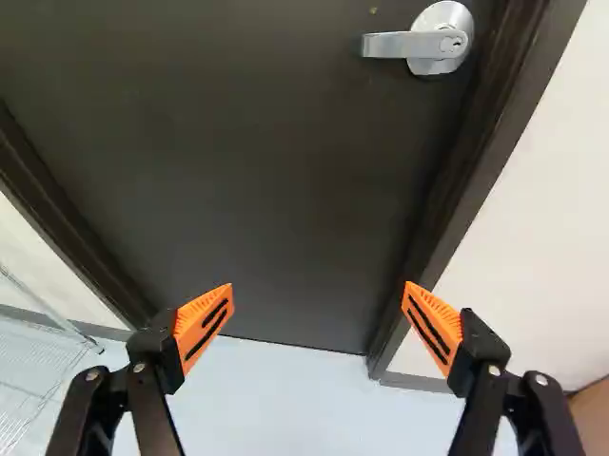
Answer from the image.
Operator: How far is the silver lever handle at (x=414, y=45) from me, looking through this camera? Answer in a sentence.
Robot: It's roughly 0.269 m from the lens.
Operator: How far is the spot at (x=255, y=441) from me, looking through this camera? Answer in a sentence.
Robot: It's roughly 0.778 m from the lens.
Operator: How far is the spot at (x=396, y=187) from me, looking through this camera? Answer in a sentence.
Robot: It's roughly 0.467 m from the lens.
